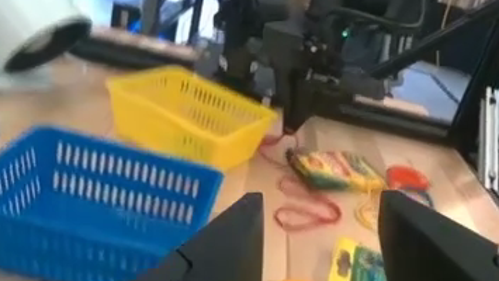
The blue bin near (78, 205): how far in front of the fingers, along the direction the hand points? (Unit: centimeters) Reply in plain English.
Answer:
The axial distance from the jaws to the blue bin near (78, 205) is 22.7 cm.
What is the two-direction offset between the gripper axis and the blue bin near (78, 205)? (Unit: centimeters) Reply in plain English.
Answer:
In the tool frame, pointing the fingers straight at the blue bin near (78, 205) calls for a shift of 17.8 cm to the left and 12.5 cm down.
